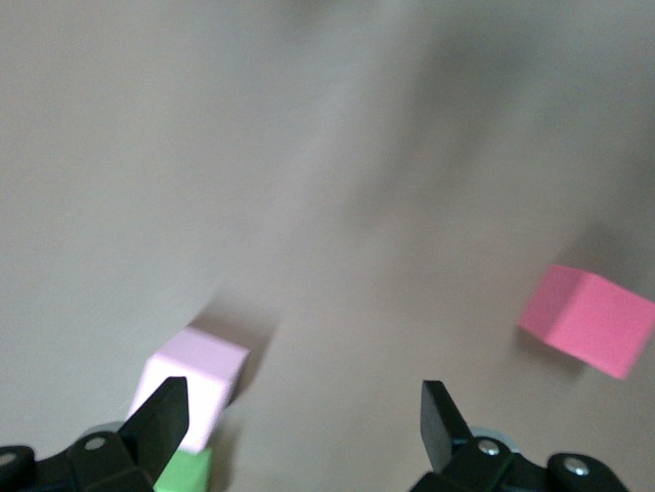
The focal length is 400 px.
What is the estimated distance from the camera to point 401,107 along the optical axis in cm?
32.5

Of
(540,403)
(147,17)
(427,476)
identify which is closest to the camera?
(427,476)

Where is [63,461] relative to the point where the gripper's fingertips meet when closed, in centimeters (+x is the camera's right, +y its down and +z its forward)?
(-5.9, -0.7, -6.2)

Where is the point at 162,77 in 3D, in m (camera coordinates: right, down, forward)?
(-0.139, -0.142, 0.324)

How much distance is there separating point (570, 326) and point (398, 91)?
0.224 meters

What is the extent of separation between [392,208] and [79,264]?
27.5 centimetres

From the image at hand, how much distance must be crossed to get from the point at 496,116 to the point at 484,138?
0.021m

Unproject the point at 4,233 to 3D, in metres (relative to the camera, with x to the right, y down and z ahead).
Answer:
(-0.281, -0.015, 0.339)

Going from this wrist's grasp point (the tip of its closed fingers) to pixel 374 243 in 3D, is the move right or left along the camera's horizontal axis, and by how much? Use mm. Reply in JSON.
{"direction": "right", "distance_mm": 47}

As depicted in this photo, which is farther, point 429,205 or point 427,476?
point 429,205

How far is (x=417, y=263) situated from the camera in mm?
339

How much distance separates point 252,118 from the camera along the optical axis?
327 millimetres

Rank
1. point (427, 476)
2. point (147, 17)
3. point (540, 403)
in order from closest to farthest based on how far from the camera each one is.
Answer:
point (427, 476)
point (147, 17)
point (540, 403)

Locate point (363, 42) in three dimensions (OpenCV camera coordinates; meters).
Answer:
(0.027, -0.168, 0.320)

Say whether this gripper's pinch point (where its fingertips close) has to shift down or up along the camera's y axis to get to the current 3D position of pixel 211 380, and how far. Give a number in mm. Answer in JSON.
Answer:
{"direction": "down", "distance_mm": 32}

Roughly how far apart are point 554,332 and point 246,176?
269 millimetres

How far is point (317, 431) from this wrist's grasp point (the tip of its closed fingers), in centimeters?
21.8

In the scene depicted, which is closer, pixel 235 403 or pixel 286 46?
pixel 286 46

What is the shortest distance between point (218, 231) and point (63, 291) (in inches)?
5.83

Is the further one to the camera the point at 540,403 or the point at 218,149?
the point at 540,403

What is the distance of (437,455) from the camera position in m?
0.126

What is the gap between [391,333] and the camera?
346 mm

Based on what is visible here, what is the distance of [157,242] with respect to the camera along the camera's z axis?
339mm

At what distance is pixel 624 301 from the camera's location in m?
0.287

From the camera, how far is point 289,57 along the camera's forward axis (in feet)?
1.056

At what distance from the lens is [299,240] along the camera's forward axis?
0.338m

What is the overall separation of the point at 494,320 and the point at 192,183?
28.4cm
